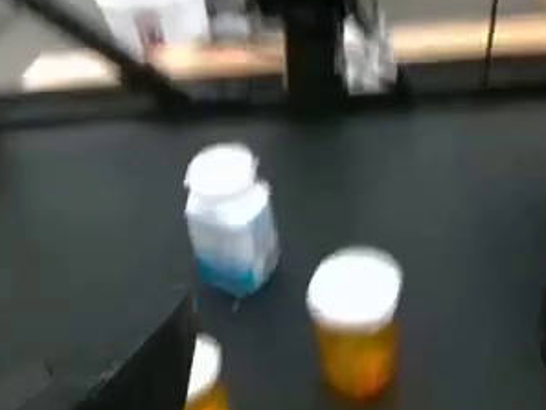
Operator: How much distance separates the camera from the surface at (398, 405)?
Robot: I'd say 0.317 m.
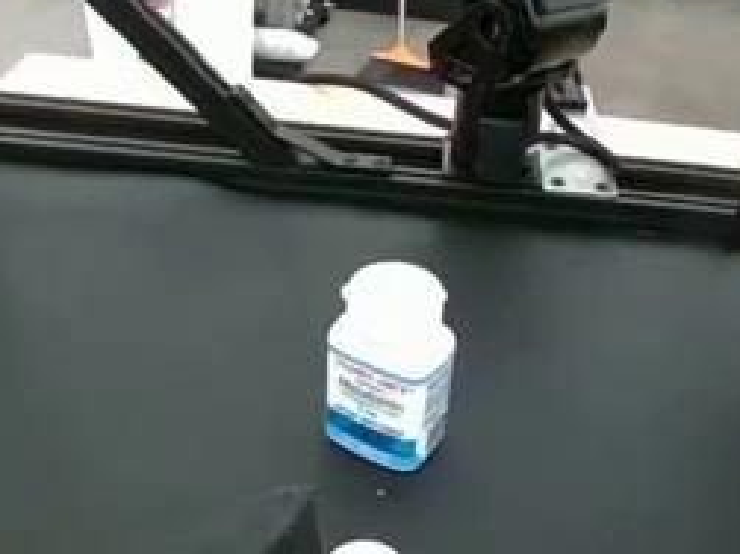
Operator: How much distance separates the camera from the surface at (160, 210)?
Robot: I'd say 0.599 m.
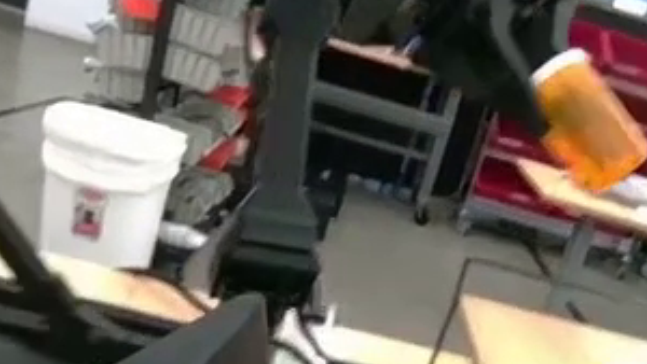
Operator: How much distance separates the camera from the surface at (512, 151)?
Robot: I'd say 4.336 m.
